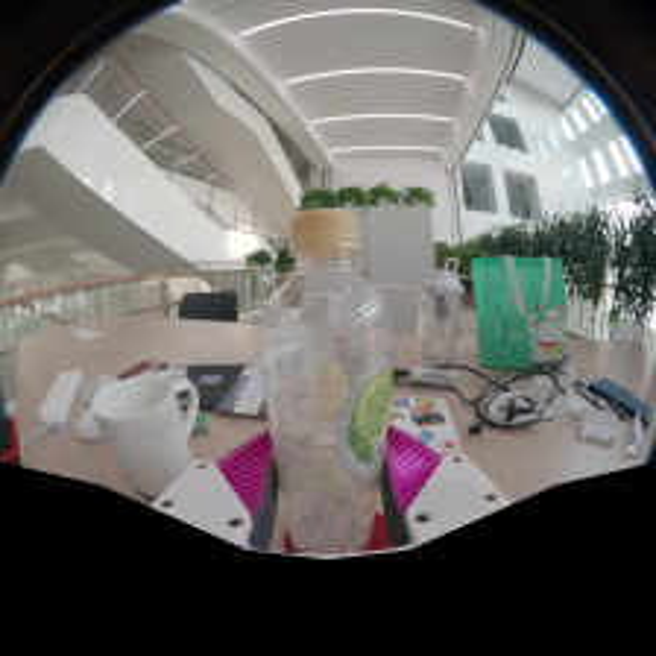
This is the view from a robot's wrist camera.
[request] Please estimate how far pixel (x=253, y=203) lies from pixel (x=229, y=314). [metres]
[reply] 5.39 meters
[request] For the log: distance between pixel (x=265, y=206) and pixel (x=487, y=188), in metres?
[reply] 6.15 meters
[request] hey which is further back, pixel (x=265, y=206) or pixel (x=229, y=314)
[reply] Pixel (x=265, y=206)
